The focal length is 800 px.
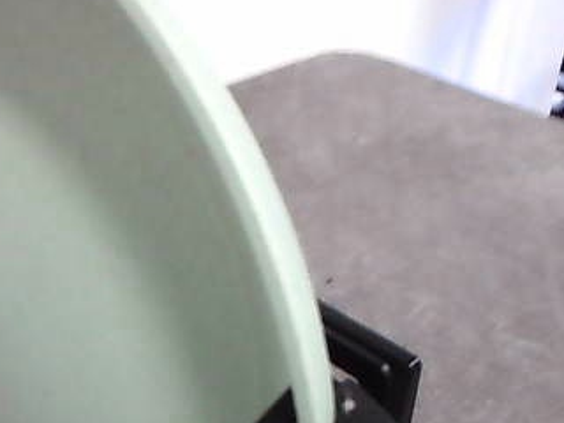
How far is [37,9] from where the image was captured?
0.142 m

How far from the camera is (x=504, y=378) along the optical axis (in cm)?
46.3

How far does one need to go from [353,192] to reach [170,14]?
54.8 centimetres

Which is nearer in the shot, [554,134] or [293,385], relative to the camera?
[293,385]

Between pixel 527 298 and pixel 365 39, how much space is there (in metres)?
0.523

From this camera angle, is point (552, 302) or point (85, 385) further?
point (552, 302)

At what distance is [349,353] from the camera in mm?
362

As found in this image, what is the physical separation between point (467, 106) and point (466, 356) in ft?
1.292

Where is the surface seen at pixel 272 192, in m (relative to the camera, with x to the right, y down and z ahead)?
(-0.001, -0.002, 0.104)

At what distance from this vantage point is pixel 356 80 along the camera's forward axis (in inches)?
33.64

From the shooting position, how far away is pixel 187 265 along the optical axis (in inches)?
5.55

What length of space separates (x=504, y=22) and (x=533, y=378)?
35.46 inches

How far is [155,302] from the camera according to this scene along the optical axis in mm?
150

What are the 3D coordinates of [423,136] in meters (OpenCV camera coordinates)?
(0.132, -0.070, 0.743)

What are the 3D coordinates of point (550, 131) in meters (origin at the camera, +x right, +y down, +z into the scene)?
(0.261, -0.078, 0.771)

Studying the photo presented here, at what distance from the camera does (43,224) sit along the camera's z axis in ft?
0.521

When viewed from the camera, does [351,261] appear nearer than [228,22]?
Yes

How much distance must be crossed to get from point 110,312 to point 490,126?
26.25 inches

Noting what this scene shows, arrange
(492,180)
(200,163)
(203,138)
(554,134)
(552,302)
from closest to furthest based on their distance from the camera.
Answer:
1. (203,138)
2. (200,163)
3. (552,302)
4. (492,180)
5. (554,134)

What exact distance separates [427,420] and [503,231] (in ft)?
0.724

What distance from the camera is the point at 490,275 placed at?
55.4 cm

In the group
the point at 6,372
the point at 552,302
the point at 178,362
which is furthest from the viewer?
the point at 552,302

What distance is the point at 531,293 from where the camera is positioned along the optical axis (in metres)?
0.537
